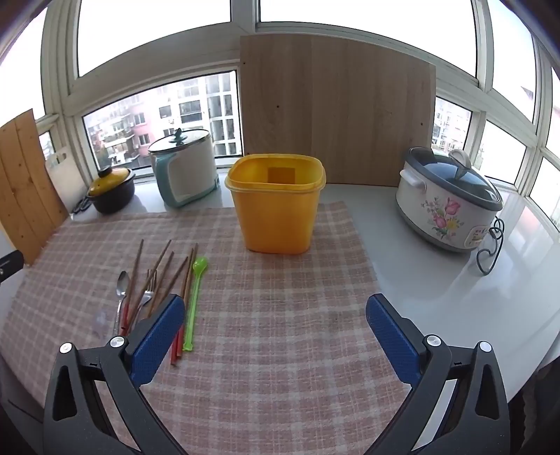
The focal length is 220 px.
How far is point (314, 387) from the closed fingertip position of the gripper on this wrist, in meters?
0.174

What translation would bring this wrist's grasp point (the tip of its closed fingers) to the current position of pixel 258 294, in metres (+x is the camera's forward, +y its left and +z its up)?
(0.186, 0.028, -0.056)

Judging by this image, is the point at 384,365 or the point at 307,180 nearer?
the point at 384,365

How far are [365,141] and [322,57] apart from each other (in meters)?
0.252

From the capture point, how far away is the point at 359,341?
0.809 ft

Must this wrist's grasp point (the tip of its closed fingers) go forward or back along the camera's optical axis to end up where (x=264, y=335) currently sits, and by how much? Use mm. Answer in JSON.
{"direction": "forward", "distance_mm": 135}

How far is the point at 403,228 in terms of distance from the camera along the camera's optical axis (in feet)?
1.399

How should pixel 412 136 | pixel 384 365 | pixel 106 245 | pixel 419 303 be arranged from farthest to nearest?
pixel 412 136, pixel 106 245, pixel 419 303, pixel 384 365

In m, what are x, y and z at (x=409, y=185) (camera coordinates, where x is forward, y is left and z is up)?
(0.378, -0.276, 0.099)

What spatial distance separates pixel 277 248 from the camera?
14.29 inches

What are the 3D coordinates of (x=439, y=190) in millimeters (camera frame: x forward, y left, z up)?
(304, -298, 78)

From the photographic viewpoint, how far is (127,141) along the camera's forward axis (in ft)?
1.947

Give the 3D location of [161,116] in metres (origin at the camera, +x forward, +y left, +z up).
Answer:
(0.557, 0.373, 0.381)

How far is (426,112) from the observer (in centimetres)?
43.5

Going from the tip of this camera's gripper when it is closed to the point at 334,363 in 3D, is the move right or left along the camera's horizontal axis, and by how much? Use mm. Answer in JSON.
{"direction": "right", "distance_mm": 72}

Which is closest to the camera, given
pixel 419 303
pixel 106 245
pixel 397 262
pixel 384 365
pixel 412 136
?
pixel 384 365

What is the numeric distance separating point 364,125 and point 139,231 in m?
0.618

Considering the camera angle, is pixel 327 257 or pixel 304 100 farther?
pixel 304 100

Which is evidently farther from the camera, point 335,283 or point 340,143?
point 340,143

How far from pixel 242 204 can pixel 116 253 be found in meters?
0.322

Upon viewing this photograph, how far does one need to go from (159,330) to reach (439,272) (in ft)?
1.472

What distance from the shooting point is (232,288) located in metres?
0.323

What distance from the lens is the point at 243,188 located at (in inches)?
11.16

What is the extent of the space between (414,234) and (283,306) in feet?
1.090

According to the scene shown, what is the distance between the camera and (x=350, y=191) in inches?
21.42

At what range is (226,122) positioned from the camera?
1.958ft

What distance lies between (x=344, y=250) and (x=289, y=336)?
19.0 centimetres
